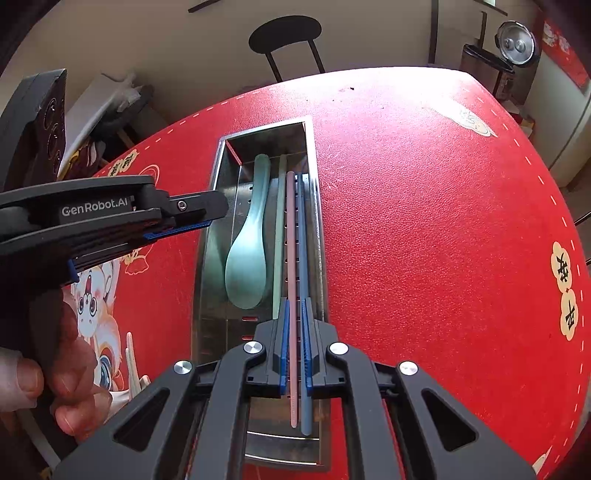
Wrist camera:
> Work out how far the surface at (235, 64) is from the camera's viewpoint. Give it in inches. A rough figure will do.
30 inches
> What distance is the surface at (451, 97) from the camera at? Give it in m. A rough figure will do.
0.22 metres
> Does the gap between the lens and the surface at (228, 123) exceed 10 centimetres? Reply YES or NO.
YES
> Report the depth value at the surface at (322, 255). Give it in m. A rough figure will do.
0.14 metres
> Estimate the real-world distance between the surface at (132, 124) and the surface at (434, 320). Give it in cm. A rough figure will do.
133 centimetres
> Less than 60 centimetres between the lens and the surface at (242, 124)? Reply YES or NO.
YES
